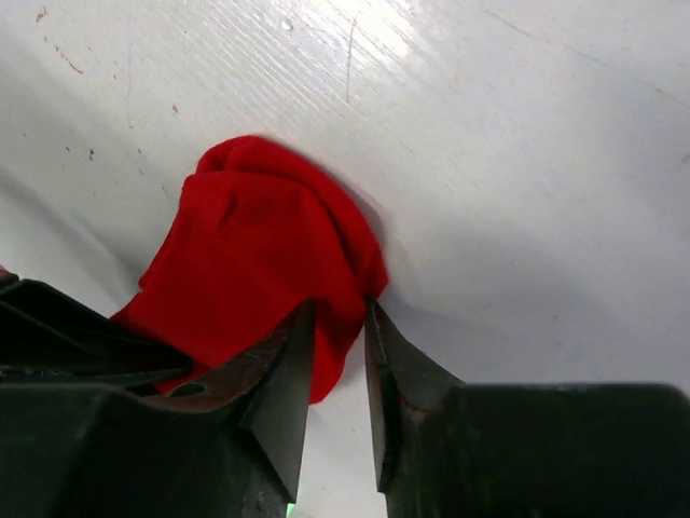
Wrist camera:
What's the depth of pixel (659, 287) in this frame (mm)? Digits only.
101
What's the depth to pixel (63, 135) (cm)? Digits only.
18
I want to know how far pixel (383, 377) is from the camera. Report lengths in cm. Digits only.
8
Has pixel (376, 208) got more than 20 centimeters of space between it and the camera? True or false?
False
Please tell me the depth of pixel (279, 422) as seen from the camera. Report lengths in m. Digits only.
0.09
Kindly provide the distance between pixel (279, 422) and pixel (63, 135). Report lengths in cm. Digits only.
17
